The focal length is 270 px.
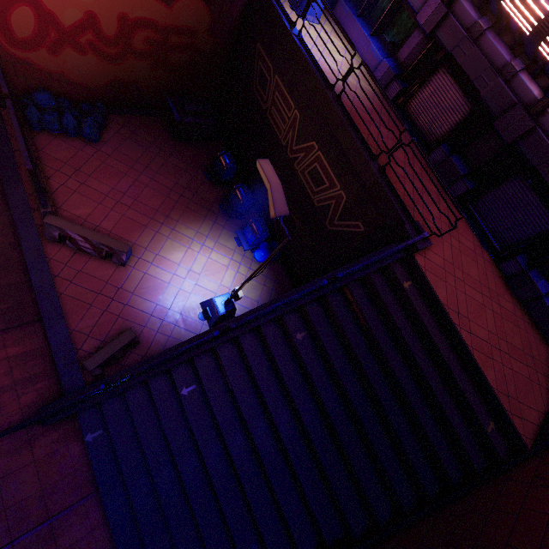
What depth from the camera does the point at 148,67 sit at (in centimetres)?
1138

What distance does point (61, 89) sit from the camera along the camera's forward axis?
1073 centimetres

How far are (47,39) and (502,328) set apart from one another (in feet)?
58.3

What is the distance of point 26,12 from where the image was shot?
8438 millimetres

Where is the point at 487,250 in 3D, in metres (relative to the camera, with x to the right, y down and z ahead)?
(8.08, -0.89, 10.41)

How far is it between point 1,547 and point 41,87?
13.7 m

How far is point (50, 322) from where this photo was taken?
818 centimetres

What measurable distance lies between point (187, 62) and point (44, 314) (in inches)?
450

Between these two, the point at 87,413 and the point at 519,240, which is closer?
the point at 87,413

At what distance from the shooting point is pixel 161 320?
9664 millimetres

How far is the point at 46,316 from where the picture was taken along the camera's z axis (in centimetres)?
820

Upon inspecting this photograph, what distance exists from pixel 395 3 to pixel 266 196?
9.14 metres

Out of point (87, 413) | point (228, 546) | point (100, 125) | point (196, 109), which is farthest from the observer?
point (196, 109)

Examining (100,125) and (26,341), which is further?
(100,125)

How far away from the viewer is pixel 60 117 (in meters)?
10.3

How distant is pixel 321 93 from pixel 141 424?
11579 millimetres

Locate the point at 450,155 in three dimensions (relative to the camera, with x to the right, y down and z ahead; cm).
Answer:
(672, -453, 1046)

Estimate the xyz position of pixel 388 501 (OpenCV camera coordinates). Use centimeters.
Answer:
(298, 594, 719)

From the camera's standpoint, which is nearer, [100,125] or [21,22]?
[21,22]

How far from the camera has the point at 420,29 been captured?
10586 mm

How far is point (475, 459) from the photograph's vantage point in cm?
714

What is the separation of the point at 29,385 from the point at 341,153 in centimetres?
1157

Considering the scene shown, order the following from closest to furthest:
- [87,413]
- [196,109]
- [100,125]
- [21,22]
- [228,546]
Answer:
[228,546]
[87,413]
[21,22]
[100,125]
[196,109]
